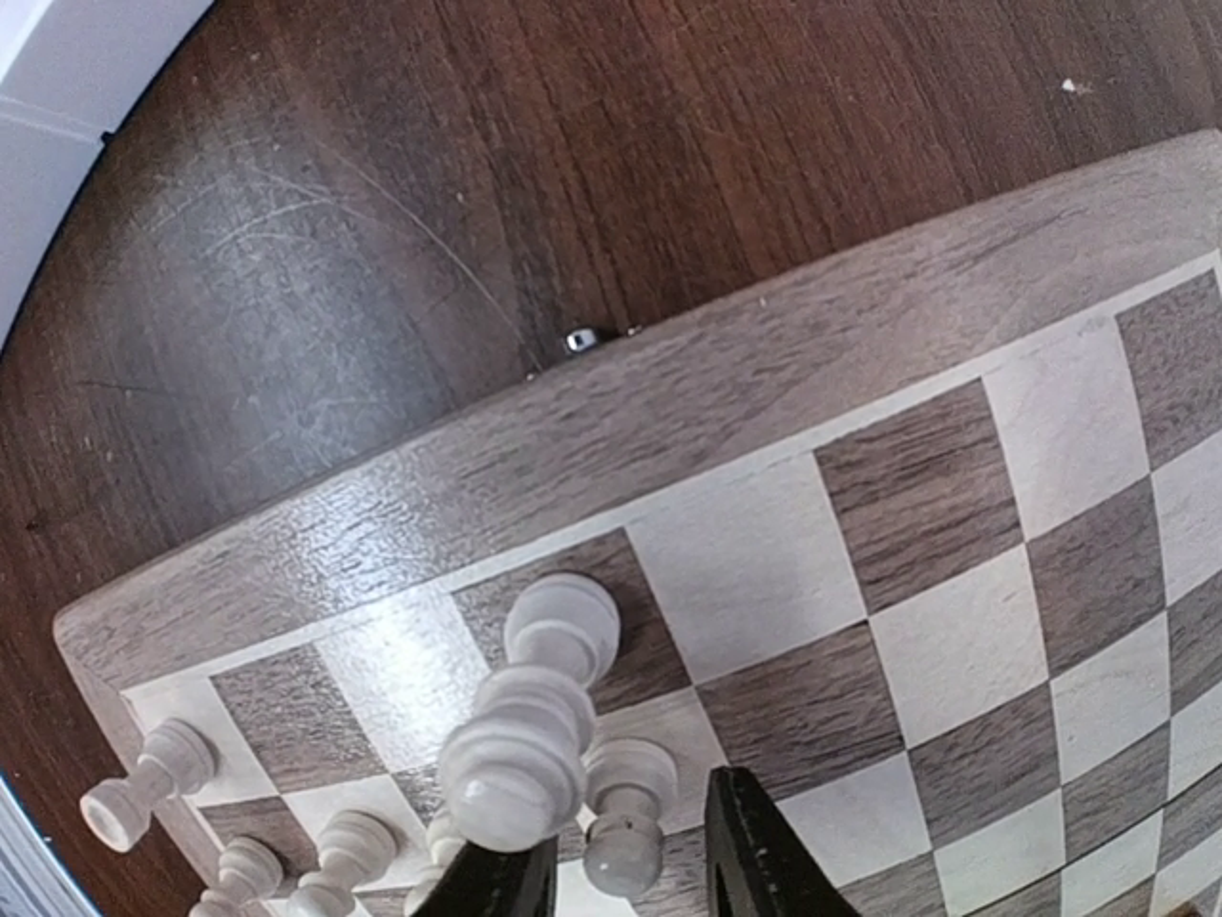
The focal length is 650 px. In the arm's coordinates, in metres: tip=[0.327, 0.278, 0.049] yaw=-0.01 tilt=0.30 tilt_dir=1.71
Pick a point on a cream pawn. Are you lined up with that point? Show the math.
Cream pawn: at (627, 799)
Spot straight below the gripper: (631, 800)
Error right in the image ≈ -0.001 m
Error up in the image ≈ -0.003 m
Image right, in the arm's axes = (cos(yaw), sin(yaw)) = (cos(-0.01), sin(-0.01)) = (1.000, -0.010)
Image up, in the arm's axes = (-sin(yaw), cos(yaw)) = (0.010, 1.000)
Move = error right * image right + error up * image up = -0.001 * (1.000, -0.010) + (-0.003) * (0.010, 1.000) = (-0.001, -0.003) m
Goal = tip + move = (0.327, 0.278) + (-0.001, -0.003) = (0.326, 0.275) m
Length of the move = sqrt((-0.001)^2 + (-0.003)^2) = 0.003 m
Lined up (within 0.02 m)? 0.003 < 0.02, so yes
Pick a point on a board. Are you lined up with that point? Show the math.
Board: at (764, 363)
Spot straight below the gripper: (631, 800)
Error right in the image ≈ 0.019 m
Error up in the image ≈ 0.066 m
Image right, in the arm's axes = (cos(yaw), sin(yaw)) = (cos(-0.01), sin(-0.01)) = (1.000, -0.010)
Image up, in the arm's axes = (-sin(yaw), cos(yaw)) = (0.010, 1.000)
Move = error right * image right + error up * image up = 0.019 * (1.000, -0.010) + 0.066 * (0.010, 1.000) = (0.020, 0.066) m
Goal = tip + move = (0.327, 0.278) + (0.020, 0.066) = (0.347, 0.344) m
Length of the move = sqrt(0.020^2 + 0.066^2) = 0.069 m
Lined up (within 0.02 m)? 0.069 >= 0.02, so no
